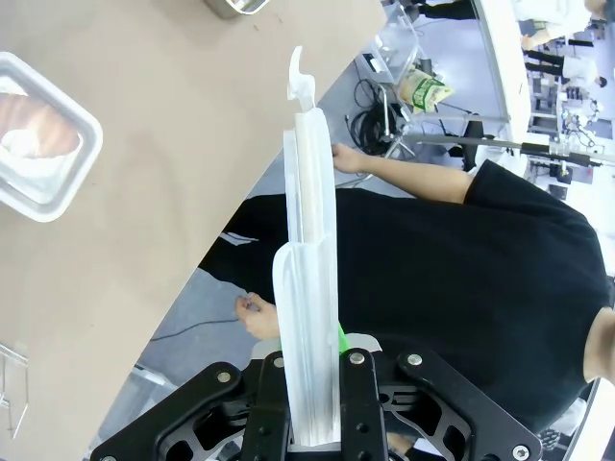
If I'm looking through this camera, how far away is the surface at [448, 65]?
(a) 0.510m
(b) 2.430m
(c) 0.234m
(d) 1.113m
b

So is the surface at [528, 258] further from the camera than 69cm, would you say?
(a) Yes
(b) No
b

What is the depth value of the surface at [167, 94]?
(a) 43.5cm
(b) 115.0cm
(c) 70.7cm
a

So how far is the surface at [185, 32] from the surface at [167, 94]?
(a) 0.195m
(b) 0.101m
b

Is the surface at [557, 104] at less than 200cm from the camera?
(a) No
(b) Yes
a

